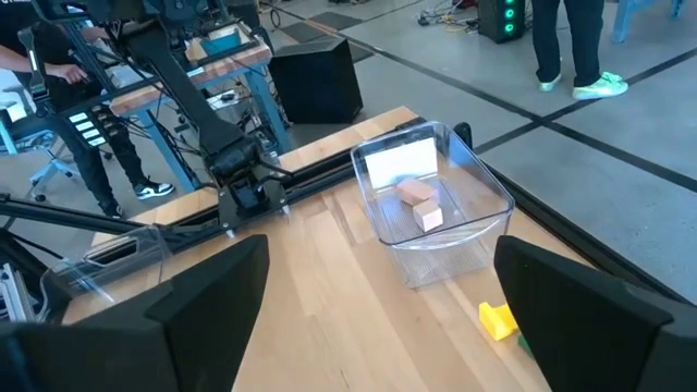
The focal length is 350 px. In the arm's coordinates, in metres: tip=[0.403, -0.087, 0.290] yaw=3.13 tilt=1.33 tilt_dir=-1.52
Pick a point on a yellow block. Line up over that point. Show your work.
Yellow block: at (497, 320)
Spot straight below the gripper: below the image
Offset right in the image ≈ 0.079 m
Offset up in the image ≈ 0.141 m
Image right, in the arm's axes = (cos(yaw), sin(yaw)) = (cos(3.13), sin(3.13)) = (-1.000, 0.012)
Image up, in the arm's axes = (-sin(yaw), cos(yaw)) = (-0.012, -1.000)
Move = offset right × image right + offset up × image up = 0.079 × (-1.000, 0.012) + 0.141 × (-0.012, -1.000) = (-0.081, -0.140) m
New position = tip + move = (0.403, -0.087) + (-0.081, -0.140) = (0.322, -0.227) m
Distance to move = √((-0.081)² + (-0.140)²) = 0.162 m
Lined up before moving (within 0.02 m)? 0.162 ≥ 0.02, so no
